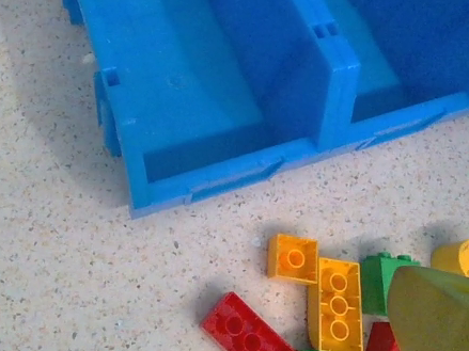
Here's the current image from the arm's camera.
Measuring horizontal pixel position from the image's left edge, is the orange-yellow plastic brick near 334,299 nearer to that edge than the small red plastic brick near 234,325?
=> No
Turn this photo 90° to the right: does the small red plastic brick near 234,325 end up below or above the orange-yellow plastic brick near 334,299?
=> Above
